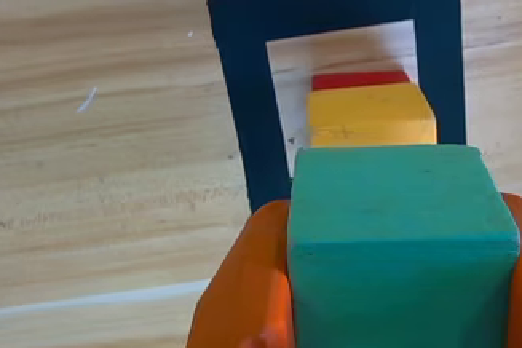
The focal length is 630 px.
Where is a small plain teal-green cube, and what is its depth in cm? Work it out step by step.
Position in the image: (403, 232)
Endpoints: (290, 268), (516, 260)
Size in pixels = √((516 − 290)² + (268 − 260)²) = 226 px
Real size ≈ 4.0 cm
Distance from the camera = focal length × real size ÷ size in pixels = 630 × 4.0 ÷ 226 = 11.2 cm
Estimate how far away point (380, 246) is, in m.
0.109
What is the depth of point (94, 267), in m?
0.298
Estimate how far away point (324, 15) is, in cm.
25.8
